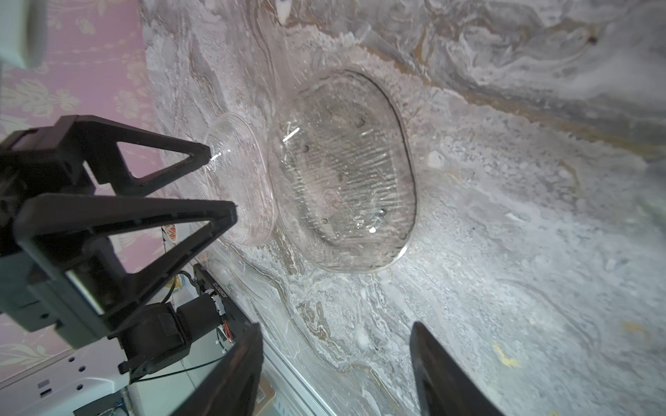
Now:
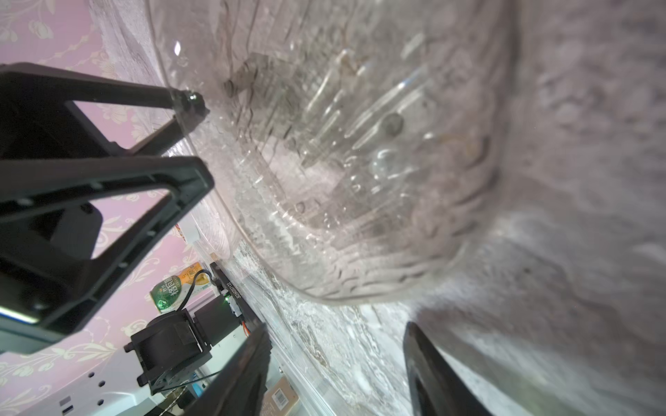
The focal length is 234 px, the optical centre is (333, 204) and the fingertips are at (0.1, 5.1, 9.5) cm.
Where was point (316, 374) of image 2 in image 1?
[310, 354]
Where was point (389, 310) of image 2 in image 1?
[399, 266]
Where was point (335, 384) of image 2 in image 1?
[331, 354]
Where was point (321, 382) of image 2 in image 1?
[312, 361]
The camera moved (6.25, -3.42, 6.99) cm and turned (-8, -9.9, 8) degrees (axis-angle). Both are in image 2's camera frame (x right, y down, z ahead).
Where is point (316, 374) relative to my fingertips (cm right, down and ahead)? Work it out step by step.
Same point in image 1: (310, 354)
Lens distortion: small
Corrected for the turn = (310, 354) rotated by (8, 9.9, -8) degrees = (368, 311)
Disparity in y = 311 - 374 = -63 px
Pixels from centre = 311 - 204 = 107 px
Depth = (focal length * move down - pixels from centre * move ahead) / disparity = (234 * (-3.42) - 107 * 6.99) / (-63) = (-800.28 - 747.93) / (-63) = -1548.21 / (-63) = 24.6 cm
Right of the camera ≈ -1.7 cm
Down from the camera ≈ 16.8 cm
From the fingertips = (right, down, depth) - fingertips = (-1.7, 16.8, 24.6) - (0.1, 5.1, 9.5) = (-1.8, 11.7, 15.1) cm
Is that point where the fingertips would close? no
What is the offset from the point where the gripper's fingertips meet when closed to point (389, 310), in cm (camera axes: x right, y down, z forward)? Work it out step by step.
Same point in image 1: (399, 266)
Lens distortion: small
Corrected for the turn = (399, 266) rotated by (8, 9.9, -8) degrees = (449, 222)
Disparity in y = 222 - 310 = -88 px
Pixels from centre = 222 - 204 = 18 px
Depth = (focal length * move down - pixels from centre * move ahead) / disparity = (234 * (-3.42) - 18 * 6.99) / (-88) = (-800.28 - 125.82) / (-88) = -926.1 / (-88) = 10.5 cm
Right of the camera ≈ 2.5 cm
Down from the camera ≈ 4.5 cm
From the fingertips = (right, down, depth) - fingertips = (2.5, 4.5, 10.5) - (0.1, 5.1, 9.5) = (2.4, -0.6, 1.0) cm
Is that point where the fingertips would close? maybe
